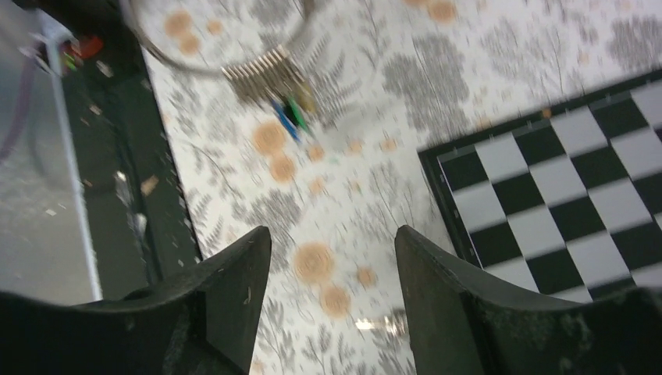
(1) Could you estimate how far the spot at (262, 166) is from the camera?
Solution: 14.6 inches.
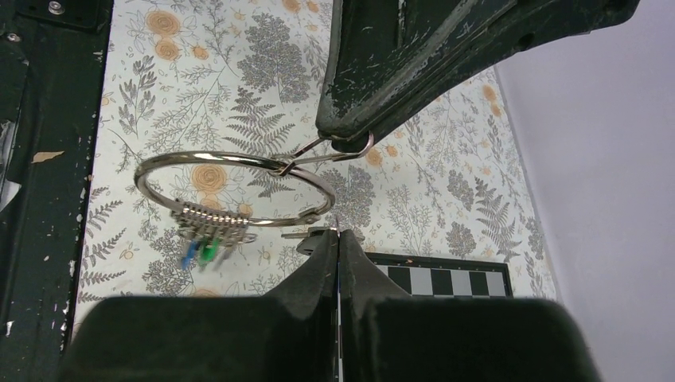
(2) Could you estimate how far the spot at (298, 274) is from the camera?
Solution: 3.7 inches.
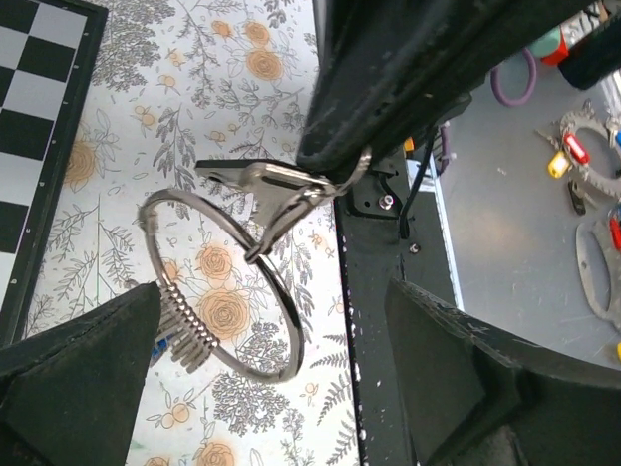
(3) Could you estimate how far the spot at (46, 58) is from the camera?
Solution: 12.6 inches.
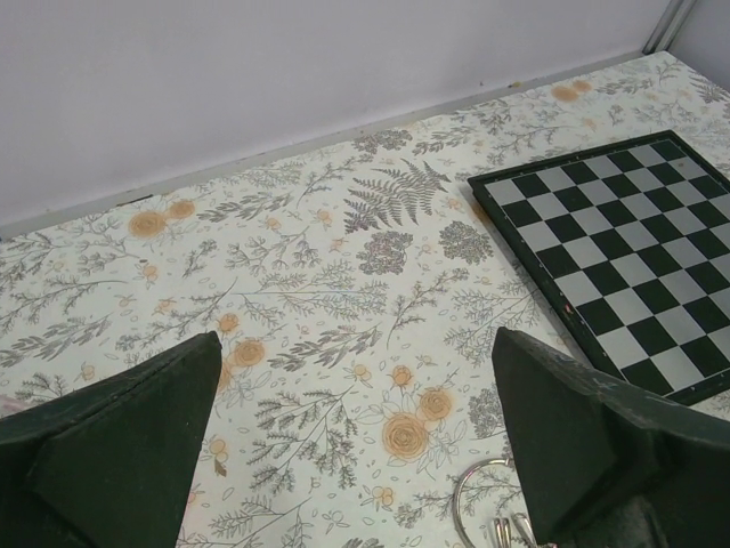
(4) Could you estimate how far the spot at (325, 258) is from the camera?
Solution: 20.6 inches.
